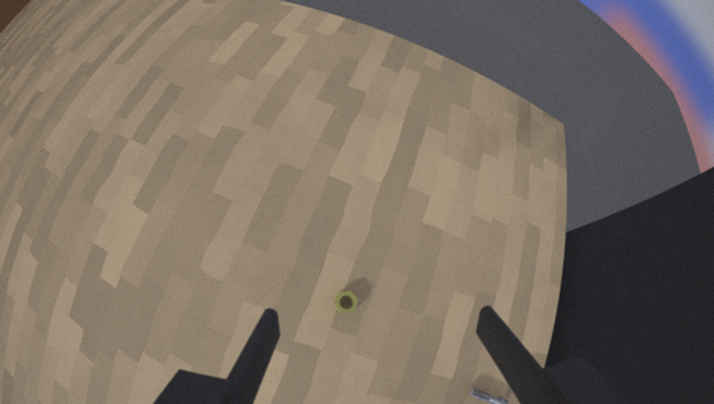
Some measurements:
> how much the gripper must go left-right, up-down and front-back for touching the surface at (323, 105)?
41 mm left / 113 mm up / 190 mm forward
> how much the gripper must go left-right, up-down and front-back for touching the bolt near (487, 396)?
104 mm right / 135 mm down / 75 mm forward
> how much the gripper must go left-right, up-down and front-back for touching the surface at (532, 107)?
228 mm right / 138 mm up / 256 mm forward
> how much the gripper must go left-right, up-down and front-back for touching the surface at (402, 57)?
46 mm right / 183 mm up / 244 mm forward
